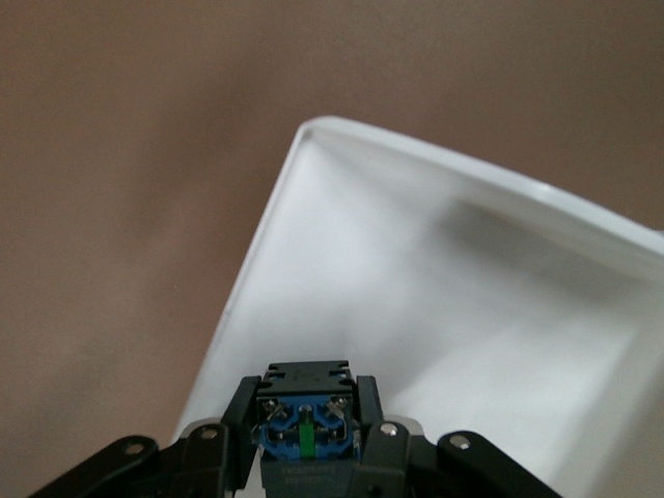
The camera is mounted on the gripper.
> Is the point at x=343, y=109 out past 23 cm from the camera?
Yes.
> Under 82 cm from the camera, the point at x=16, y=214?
Yes.
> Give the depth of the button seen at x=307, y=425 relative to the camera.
13.2 cm, roughly.
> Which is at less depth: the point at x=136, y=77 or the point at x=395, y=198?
That's the point at x=395, y=198.
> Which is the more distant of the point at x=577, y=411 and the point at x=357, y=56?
The point at x=357, y=56, I'd say.
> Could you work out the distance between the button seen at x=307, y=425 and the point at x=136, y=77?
Estimated: 34.4 cm.
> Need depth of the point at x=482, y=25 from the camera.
Looks like 35.6 cm.
